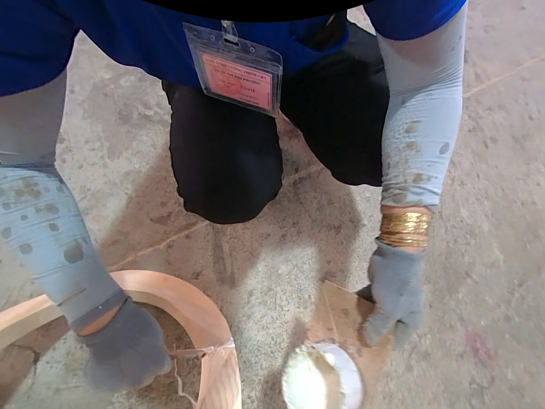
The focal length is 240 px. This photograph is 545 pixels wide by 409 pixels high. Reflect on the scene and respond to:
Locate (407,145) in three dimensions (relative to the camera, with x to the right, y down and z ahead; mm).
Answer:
(160, -70, 281)

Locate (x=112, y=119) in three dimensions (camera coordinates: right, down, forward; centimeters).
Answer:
(-49.3, -26.3, 73.0)

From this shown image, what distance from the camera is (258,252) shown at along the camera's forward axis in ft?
1.89

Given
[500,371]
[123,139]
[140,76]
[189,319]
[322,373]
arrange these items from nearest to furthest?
[322,373] < [189,319] < [500,371] < [123,139] < [140,76]

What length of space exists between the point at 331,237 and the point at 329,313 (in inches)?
10.81

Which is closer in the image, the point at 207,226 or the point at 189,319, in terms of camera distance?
the point at 189,319

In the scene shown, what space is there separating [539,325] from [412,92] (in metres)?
0.66

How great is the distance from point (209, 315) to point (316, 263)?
26.4 cm

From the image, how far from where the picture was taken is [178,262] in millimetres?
558

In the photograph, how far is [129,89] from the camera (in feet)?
2.56

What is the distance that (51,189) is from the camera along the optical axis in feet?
0.88

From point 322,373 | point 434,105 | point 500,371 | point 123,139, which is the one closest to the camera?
point 434,105

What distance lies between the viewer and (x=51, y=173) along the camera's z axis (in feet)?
0.92

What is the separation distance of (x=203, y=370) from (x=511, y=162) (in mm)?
962

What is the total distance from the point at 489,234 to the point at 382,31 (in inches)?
24.72

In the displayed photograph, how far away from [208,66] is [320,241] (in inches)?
17.88

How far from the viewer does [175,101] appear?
14.99 inches

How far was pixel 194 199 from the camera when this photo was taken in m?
0.34

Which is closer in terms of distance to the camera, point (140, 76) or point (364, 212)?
point (364, 212)

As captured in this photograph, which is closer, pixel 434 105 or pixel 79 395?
pixel 434 105

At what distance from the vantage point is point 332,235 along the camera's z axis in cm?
59.7

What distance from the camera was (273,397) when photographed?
476mm

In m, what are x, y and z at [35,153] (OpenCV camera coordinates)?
(-0.257, -0.055, 0.257)
